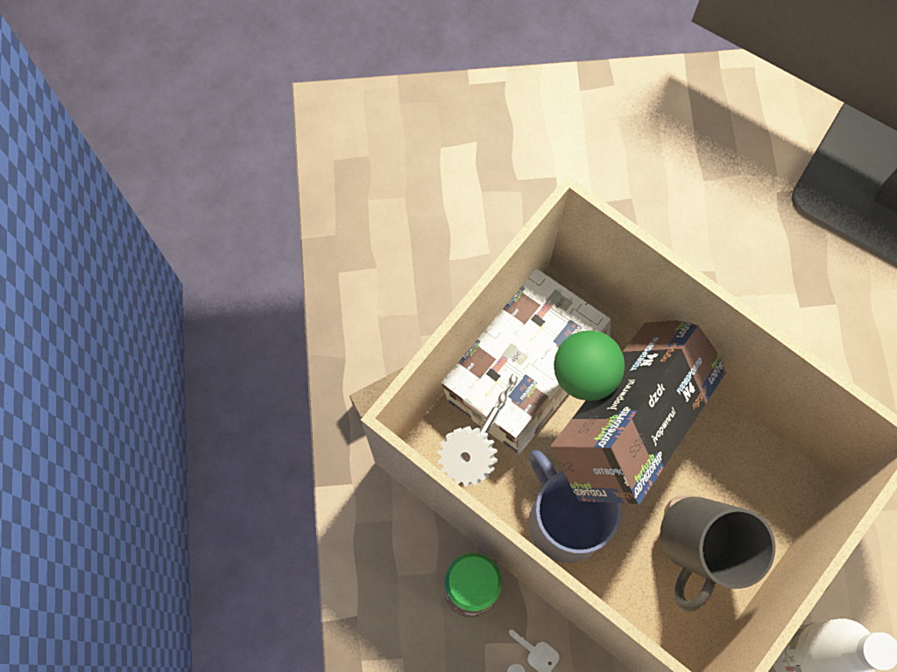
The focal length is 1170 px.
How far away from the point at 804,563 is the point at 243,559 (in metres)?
1.059

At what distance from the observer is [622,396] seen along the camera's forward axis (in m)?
1.101

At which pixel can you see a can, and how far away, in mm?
(472, 584), 1078 mm

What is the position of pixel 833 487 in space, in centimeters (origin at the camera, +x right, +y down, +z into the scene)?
(40.2, 15.9, 122.7)

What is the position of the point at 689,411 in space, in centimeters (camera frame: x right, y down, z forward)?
(23.3, 7.3, 113.2)

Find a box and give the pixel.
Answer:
(640,414)

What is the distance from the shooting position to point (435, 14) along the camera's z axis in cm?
218.3

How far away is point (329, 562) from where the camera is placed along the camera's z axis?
121.5cm

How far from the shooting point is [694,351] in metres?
1.144

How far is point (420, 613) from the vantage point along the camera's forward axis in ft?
3.940

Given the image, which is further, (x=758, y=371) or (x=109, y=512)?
(x=109, y=512)

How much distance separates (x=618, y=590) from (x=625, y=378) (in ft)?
0.766

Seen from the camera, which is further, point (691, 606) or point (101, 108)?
point (101, 108)

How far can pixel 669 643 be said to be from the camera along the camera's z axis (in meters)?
1.191

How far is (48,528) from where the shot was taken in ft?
3.995

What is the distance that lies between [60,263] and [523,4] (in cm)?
116.3

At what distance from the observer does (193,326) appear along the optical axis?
2014 mm

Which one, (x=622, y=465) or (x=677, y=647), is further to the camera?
(x=677, y=647)

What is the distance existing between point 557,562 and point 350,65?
48.28 inches
